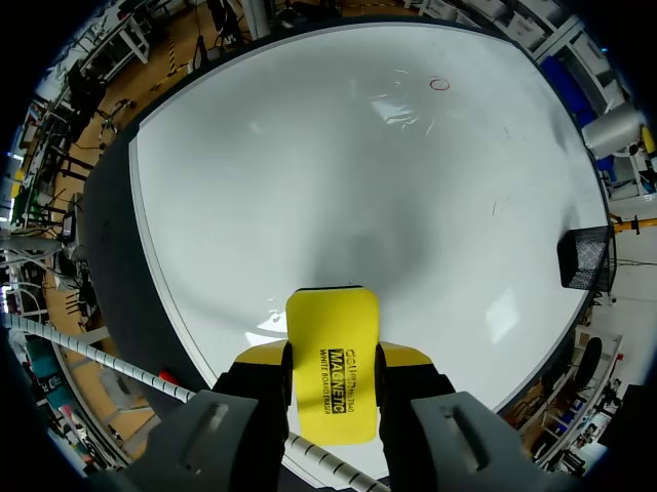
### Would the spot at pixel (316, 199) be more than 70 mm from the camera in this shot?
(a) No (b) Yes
(b)

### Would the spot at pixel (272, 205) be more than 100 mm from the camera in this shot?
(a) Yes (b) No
(a)

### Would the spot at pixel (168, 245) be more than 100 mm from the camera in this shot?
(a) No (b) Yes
(b)

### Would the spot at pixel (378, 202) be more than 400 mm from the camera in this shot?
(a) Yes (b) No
(b)

